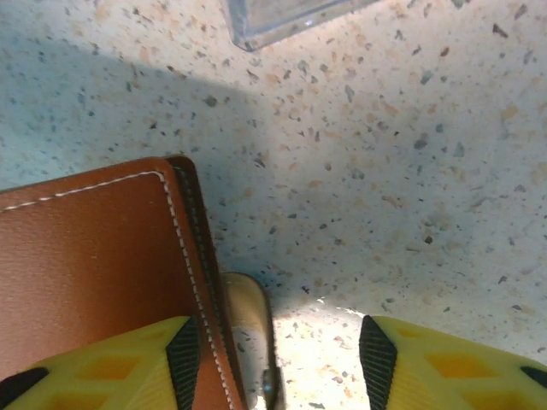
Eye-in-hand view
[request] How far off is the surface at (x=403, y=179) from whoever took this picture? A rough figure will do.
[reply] approx. 0.09 m
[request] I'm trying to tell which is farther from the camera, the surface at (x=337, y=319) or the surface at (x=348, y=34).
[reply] the surface at (x=337, y=319)
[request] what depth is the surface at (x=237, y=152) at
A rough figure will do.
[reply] approx. 0.11 m
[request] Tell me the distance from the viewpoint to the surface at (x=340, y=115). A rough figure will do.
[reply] approx. 0.09 m
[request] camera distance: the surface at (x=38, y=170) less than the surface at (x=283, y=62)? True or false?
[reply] false
